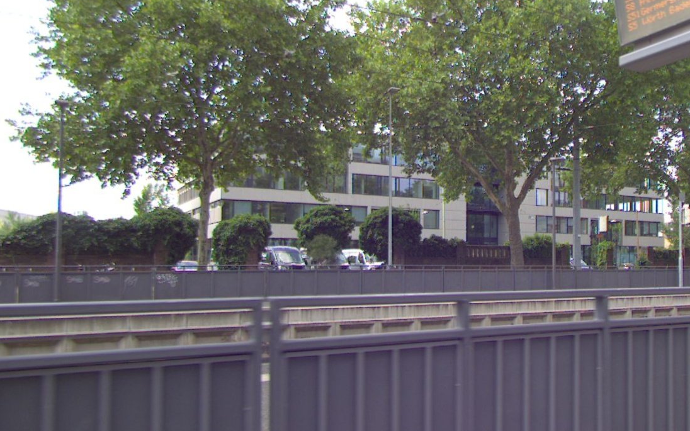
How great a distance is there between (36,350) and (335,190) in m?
64.3

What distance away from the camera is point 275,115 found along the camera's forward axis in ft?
86.3

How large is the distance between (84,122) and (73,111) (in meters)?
1.22

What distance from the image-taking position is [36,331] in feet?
36.9

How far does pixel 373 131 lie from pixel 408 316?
779 inches

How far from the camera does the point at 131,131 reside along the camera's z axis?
76.8ft

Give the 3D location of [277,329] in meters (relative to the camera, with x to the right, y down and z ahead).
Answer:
(-1.35, 2.25, 12.93)

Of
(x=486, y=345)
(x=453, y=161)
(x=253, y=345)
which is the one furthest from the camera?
(x=453, y=161)

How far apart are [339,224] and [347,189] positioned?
126 ft

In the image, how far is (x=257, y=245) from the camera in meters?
36.8

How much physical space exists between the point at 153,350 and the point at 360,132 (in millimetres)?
22866

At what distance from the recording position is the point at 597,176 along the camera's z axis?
141ft

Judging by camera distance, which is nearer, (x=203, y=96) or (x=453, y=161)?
(x=203, y=96)

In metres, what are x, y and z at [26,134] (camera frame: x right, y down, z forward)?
(-11.07, -2.69, 23.67)

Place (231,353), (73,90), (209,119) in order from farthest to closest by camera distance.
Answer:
(209,119) > (73,90) > (231,353)

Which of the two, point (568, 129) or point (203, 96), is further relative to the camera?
point (568, 129)

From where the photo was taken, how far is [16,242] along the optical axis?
104 ft

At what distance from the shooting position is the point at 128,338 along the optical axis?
11.8 m

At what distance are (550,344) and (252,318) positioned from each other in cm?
734

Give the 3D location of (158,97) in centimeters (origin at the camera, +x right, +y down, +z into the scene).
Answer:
(-568, -349, 2036)

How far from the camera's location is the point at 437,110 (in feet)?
85.8

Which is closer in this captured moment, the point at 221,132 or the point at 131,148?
the point at 131,148

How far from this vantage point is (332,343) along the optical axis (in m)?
12.2
